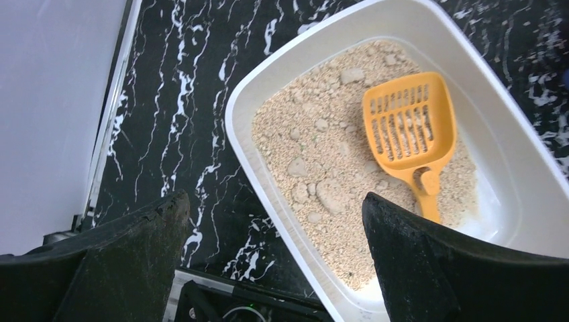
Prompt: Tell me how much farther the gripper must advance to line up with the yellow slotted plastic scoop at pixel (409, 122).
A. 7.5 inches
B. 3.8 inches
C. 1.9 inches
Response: A.

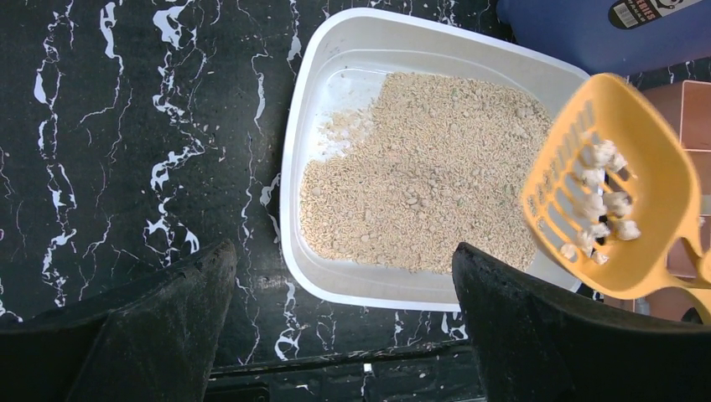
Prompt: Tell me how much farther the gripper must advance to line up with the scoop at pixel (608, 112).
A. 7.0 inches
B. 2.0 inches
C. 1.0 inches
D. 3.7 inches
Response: D.

